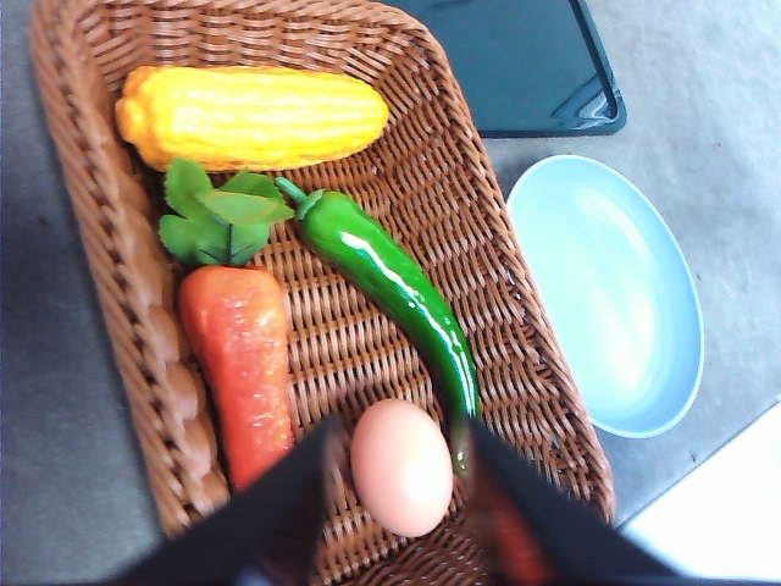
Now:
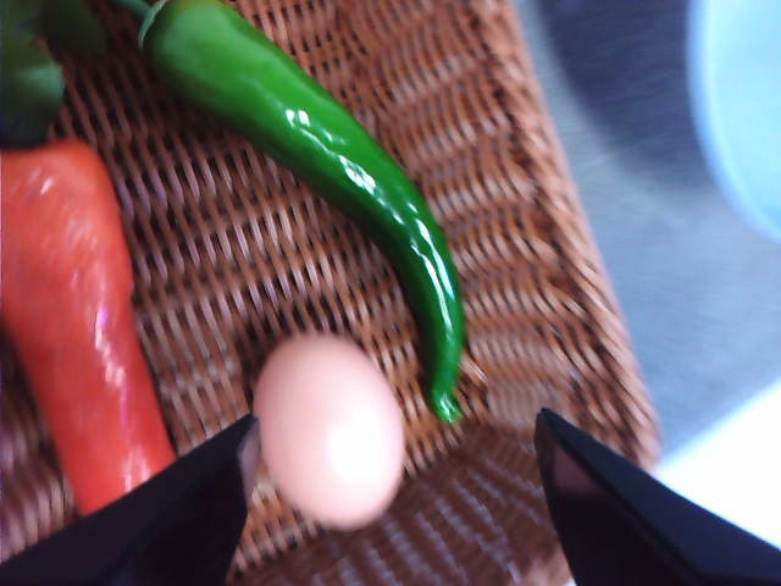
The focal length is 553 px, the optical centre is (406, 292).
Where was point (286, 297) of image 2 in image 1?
[361, 382]
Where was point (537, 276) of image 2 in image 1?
[527, 370]
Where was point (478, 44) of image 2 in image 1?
[489, 229]
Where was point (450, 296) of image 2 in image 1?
[470, 382]
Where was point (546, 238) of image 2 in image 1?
[532, 344]
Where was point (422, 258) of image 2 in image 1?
[453, 355]
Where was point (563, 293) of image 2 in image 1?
[545, 380]
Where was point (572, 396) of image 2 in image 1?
[555, 454]
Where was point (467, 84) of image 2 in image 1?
[481, 251]
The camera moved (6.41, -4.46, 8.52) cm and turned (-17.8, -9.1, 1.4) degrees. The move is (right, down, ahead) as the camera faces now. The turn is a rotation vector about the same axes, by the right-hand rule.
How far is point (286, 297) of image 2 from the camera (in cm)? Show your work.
Match in image 1: (361, 382)
Lens distortion: small
With the camera's turn undone = (361, 382) rotated by (17.8, 9.1, -1.4) degrees = (450, 208)
Disparity in x = 450 − 286 = 164 px
Pixels from centre = 450 − 406 = 44 px
Depth = (focal length × move right − pixels from centre × move ahead) / disparity = (553 × 6.41 − 44 × 8.52) / 164 = (3544.73 − 374.88) / 164 = 3169.85 / 164 = 19.3 cm
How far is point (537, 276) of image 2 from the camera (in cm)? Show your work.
Match in image 1: (527, 370)
Lens distortion: small
With the camera's turn undone = (527, 370) rotated by (17.8, 9.1, -1.4) degrees = (625, 192)
Disparity in x = 625 − 537 = 88 px
Pixels from centre = 625 − 406 = 219 px
Depth = (focal length × move right − pixels from centre × move ahead) / disparity = (553 × 6.41 − 219 × 8.52) / 88 = (3544.73 − 1865.88) / 88 = 1678.85 / 88 = 19.1 cm
